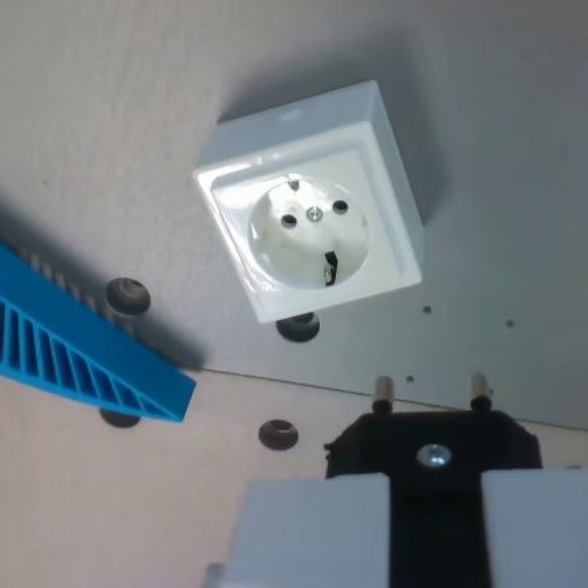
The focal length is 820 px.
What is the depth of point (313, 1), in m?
0.278
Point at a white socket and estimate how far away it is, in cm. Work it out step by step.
Pixel: (304, 186)
Endpoints: (281, 107), (336, 303)
Size in pixels = sqrt((336 - 281)^2 + (303 - 107)^2) = 204 px
Physical size: about 7.1 cm
Depth = focal length * physical size / size in pixels = 820 * 7.1 / 204 = 28.5 cm
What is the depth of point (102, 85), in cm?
29.1
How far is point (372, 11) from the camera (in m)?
0.280
